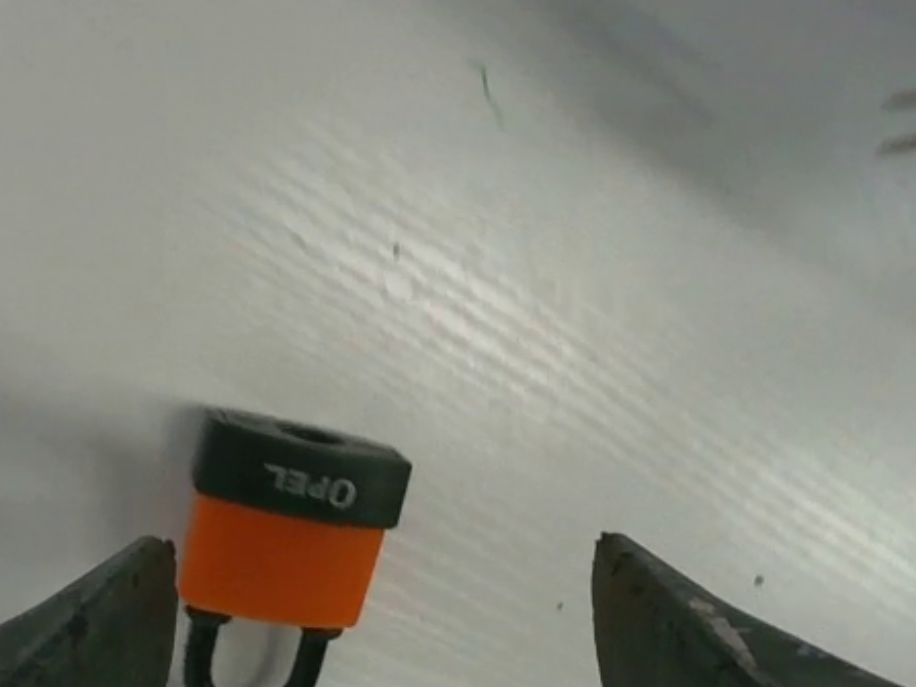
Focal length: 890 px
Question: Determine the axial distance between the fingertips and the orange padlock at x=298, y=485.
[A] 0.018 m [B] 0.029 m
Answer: B

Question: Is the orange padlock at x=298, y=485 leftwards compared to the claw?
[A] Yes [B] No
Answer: A

